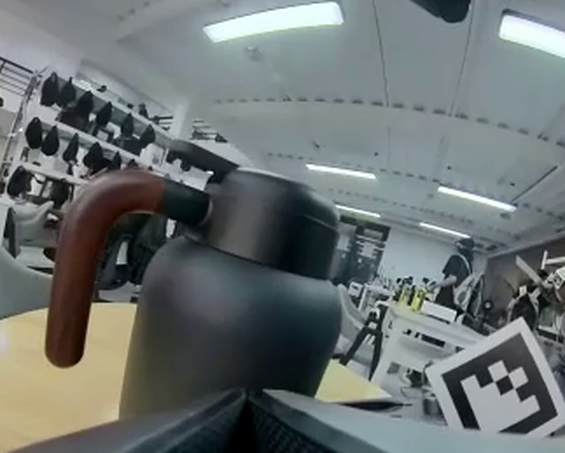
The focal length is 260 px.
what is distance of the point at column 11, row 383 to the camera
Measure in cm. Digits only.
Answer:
13.3
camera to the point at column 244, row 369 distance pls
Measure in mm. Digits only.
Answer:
117
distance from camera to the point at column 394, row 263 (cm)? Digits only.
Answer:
521.7
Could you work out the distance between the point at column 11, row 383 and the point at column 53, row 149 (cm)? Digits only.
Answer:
253.6
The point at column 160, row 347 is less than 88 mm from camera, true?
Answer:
No
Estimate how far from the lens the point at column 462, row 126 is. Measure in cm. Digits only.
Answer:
285.2
